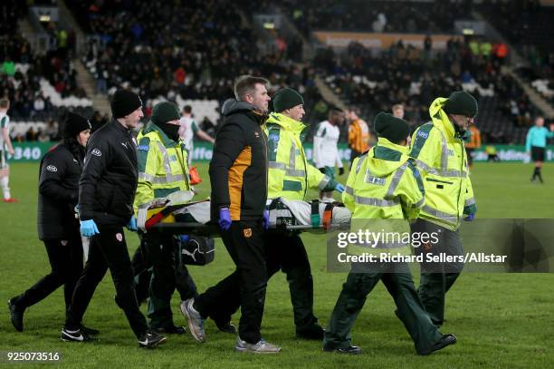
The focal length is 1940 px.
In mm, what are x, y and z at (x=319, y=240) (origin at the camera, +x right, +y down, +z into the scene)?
(698, 911, 31547)

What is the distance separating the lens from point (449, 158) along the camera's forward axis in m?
17.5

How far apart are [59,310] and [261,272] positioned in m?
4.57

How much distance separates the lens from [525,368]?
1481cm

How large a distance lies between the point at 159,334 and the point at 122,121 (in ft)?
7.79

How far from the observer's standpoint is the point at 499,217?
124 feet

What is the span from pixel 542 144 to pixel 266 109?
43.5 m

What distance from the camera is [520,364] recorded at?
49.3 feet

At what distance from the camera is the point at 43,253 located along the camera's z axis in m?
28.0

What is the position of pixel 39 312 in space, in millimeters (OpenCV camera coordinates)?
(-2377, 1277, 19437)

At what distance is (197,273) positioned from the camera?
2497cm

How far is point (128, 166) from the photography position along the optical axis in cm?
1584

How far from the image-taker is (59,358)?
50.4 feet

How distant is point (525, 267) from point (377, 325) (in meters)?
6.03

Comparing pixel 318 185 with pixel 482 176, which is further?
pixel 482 176

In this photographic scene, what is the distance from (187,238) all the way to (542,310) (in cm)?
411

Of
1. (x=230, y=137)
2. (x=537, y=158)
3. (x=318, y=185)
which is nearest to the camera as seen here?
(x=230, y=137)

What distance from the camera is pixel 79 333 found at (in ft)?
54.5

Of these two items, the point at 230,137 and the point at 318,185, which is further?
the point at 318,185

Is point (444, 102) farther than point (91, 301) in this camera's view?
No

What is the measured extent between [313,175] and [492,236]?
6447mm

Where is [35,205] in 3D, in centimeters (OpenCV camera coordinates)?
(-515, 44, 4147)

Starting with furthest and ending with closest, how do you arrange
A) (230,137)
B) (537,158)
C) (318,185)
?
(537,158) → (318,185) → (230,137)
